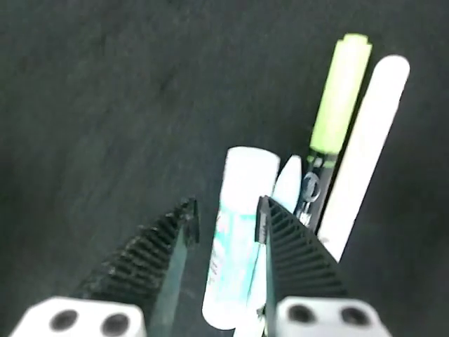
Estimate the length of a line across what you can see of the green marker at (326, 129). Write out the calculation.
Physical size ≈ 1.2 cm
Edges: (314, 126), (345, 135)
Size in pixels = √((345 − 314)² + (135 − 126)²) = 32 px
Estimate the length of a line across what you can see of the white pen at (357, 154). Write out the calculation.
Physical size ≈ 1.2 cm
Edges: (346, 150), (376, 161)
Size in pixels = √((376 − 346)² + (161 − 150)²) = 32 px
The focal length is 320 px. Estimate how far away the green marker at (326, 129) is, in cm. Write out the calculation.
Distance = focal length × physical size / size in pixels = 320 × 1.2 / 32 = 12.0 cm
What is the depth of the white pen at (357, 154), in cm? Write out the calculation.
Distance = focal length × physical size / size in pixels = 320 × 1.2 / 32 = 12.0 cm
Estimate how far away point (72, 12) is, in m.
0.11
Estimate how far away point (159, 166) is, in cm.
13.1
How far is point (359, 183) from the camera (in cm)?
12.2
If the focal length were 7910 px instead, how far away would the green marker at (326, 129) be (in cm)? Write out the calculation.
Distance = focal length × physical size / size in pixels = 7910 × 1.2 / 32 = 296.6 cm
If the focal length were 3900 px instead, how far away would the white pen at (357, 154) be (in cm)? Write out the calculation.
Distance = focal length × physical size / size in pixels = 3900 × 1.2 / 32 = 146.2 cm
